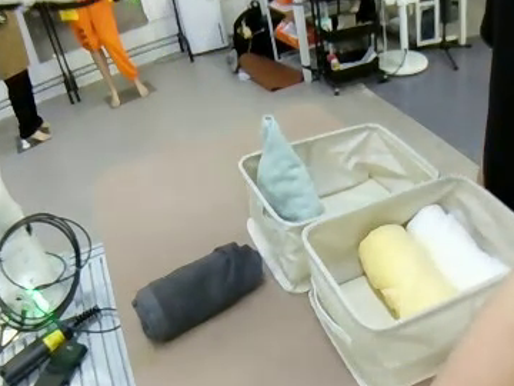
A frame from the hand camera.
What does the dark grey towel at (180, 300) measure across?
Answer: 8.5 centimetres
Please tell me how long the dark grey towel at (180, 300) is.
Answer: 21.1 centimetres
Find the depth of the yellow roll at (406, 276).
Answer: 70.4 centimetres
